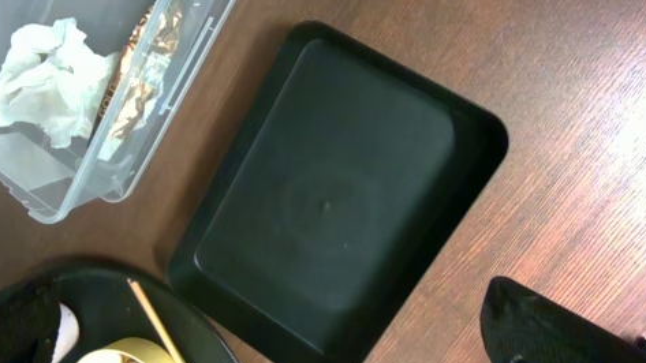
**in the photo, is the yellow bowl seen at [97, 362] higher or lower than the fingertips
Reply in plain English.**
The yellow bowl seen at [97, 362] is lower in the photo.

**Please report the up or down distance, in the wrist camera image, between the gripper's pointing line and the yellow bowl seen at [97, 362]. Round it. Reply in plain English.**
Moving 33 centimetres down aligns it.

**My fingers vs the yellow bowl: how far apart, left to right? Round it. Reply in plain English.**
For the yellow bowl: 17 centimetres left.

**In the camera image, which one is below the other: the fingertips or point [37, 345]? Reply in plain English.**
Point [37, 345] appears below the fingertips in the camera image.

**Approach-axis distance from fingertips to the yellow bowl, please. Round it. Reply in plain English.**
Still 24 centimetres.

